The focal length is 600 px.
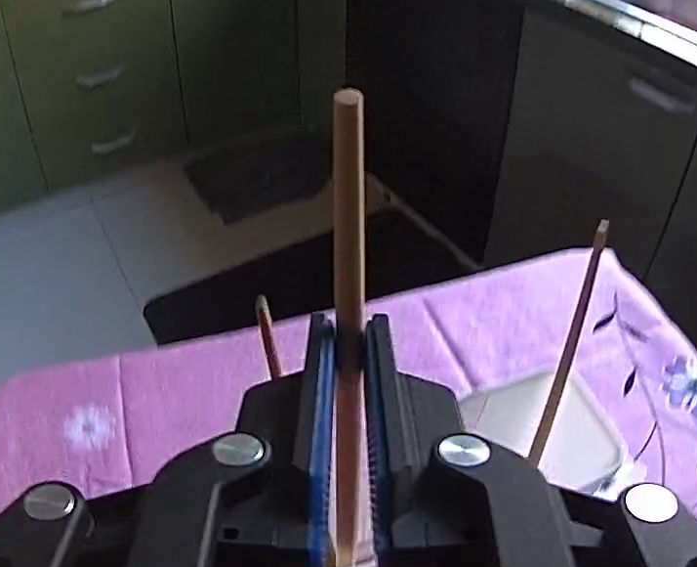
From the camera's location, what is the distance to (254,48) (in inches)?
67.76

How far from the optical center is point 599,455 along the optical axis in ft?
0.811

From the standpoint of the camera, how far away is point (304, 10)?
65.68 inches

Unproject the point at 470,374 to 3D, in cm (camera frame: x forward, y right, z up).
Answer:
(46.5, 9.5, -7.3)

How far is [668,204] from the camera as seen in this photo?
2.964 ft

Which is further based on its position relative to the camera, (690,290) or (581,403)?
(690,290)

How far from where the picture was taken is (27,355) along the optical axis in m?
1.335

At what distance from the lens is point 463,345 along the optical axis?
48.7 cm

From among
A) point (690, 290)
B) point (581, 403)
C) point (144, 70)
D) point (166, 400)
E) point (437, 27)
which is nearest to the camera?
point (581, 403)

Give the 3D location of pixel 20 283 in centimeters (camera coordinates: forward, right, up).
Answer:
(150.5, -91.4, -3.0)

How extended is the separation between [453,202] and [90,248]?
1021mm

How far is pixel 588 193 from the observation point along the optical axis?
3.472 feet

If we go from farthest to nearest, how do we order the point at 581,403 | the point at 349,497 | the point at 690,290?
1. the point at 690,290
2. the point at 581,403
3. the point at 349,497

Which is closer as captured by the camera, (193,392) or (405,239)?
(193,392)

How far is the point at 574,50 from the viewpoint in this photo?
3.058 ft

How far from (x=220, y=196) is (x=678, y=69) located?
135.9cm

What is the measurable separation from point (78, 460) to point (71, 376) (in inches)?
3.17

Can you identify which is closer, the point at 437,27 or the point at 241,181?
the point at 437,27

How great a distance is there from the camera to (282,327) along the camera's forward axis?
0.498m

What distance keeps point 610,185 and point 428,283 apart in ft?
1.964

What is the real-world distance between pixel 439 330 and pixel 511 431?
23.8 centimetres

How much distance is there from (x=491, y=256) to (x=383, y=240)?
12.70 inches

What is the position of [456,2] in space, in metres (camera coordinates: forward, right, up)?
(1.130, 0.227, 0.573)
